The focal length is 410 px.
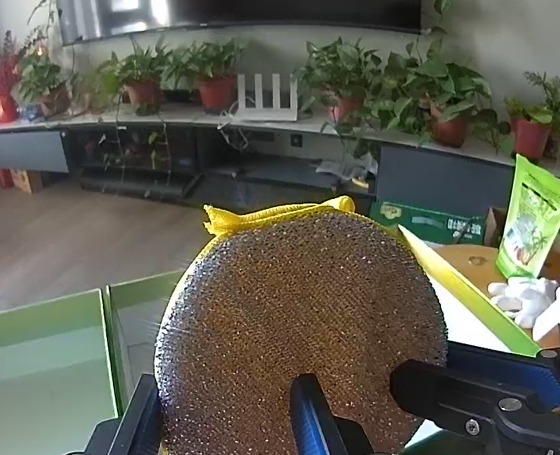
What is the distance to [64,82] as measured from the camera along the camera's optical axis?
1.779 meters

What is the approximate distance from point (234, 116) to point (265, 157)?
0.269 m

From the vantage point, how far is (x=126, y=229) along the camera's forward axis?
1614mm

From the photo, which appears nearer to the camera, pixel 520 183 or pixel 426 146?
pixel 520 183

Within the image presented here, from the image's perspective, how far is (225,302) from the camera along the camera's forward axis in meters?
0.107

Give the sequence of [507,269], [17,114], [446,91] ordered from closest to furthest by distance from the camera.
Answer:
[507,269] → [446,91] → [17,114]

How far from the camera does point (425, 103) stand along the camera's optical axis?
1.196m

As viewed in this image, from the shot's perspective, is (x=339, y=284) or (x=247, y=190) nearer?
(x=339, y=284)

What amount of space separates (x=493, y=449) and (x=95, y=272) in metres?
1.460

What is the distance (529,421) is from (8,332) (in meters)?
0.339

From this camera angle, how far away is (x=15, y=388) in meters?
0.277

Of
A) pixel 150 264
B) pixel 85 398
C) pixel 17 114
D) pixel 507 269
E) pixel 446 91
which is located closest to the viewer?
pixel 85 398

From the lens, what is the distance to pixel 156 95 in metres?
1.605

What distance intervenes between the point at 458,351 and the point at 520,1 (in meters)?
1.522

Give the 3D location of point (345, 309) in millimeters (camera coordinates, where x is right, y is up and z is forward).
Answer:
(20, -24, 121)

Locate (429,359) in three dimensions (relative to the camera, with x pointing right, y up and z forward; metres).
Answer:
(0.052, -0.044, 0.131)

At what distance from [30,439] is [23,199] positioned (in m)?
2.116

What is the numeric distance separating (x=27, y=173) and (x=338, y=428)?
93.76 inches

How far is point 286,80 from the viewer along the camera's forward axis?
60.05 inches

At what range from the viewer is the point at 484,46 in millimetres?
1245

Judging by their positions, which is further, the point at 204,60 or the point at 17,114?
the point at 17,114

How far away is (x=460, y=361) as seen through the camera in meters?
0.135

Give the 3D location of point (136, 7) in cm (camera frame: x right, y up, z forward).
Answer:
(-59.0, 99.2, 156.8)
